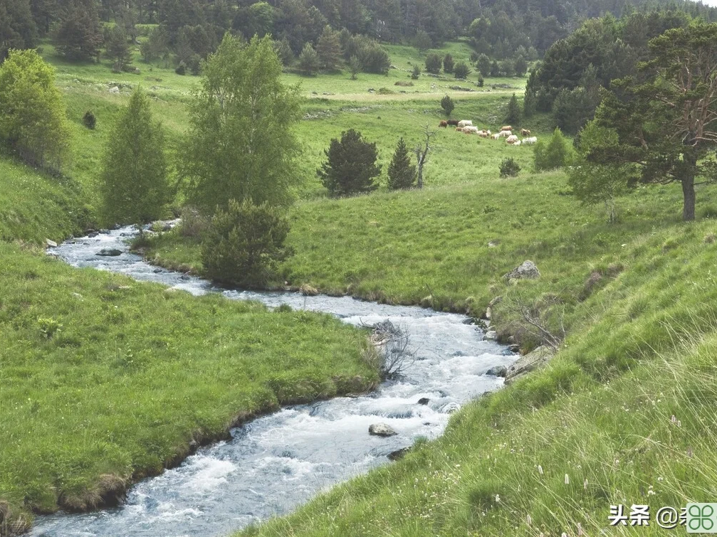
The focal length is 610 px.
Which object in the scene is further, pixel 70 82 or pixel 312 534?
pixel 70 82

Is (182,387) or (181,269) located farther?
(181,269)

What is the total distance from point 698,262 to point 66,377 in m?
18.4

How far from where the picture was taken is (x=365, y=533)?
7.64m

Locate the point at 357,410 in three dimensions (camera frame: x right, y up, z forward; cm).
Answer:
(-4, -447, 1906)

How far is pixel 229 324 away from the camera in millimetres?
24274

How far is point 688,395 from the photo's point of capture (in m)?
6.93

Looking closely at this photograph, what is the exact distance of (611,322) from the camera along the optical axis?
15.3 meters

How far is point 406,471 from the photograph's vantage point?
1128 cm

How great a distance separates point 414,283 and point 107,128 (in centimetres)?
4746

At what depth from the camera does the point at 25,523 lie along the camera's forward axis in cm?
1300

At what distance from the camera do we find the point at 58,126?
5077 cm

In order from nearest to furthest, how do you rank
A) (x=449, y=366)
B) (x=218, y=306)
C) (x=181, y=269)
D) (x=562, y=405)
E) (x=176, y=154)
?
(x=562, y=405) → (x=449, y=366) → (x=218, y=306) → (x=181, y=269) → (x=176, y=154)

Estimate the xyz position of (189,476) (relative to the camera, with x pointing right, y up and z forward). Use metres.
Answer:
(-4.25, -5.22, 15.39)

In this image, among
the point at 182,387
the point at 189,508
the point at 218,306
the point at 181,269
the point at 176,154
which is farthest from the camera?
the point at 176,154

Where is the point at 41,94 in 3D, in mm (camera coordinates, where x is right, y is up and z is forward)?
(-25371, 13925, 49443)

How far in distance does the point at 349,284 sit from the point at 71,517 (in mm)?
21756

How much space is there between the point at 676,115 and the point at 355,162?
100ft

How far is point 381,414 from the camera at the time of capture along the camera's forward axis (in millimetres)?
18644

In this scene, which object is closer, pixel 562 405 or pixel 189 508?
pixel 562 405

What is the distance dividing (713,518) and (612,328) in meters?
11.3

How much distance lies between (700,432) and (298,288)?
28.9 m

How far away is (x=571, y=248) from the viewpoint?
3267cm
